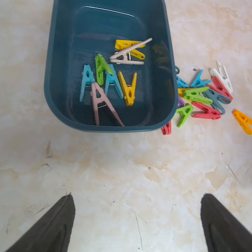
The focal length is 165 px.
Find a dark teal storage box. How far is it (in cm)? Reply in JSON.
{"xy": [51, 78], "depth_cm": 18.2}
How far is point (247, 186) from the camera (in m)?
0.285
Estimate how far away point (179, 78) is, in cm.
31.6
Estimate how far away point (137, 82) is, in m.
0.283
